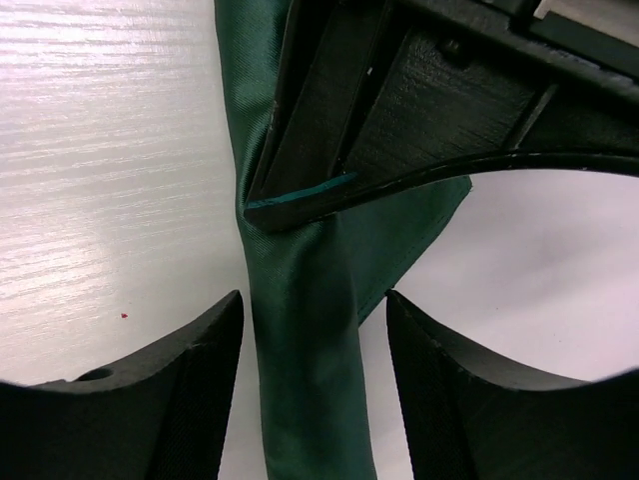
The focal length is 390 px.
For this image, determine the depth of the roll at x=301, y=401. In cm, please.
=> The depth is 14.6 centimetres.
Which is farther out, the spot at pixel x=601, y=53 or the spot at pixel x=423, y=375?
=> The spot at pixel x=423, y=375 is the more distant one.
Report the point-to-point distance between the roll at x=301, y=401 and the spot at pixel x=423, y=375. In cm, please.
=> It comes to 6.5 centimetres.
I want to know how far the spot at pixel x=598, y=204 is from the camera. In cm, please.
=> It's 23.0 centimetres away.
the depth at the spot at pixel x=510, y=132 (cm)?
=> I'd say 8.2 centimetres.
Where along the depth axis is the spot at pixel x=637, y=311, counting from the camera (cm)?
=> The spot at pixel x=637, y=311 sits about 26.3 centimetres away.
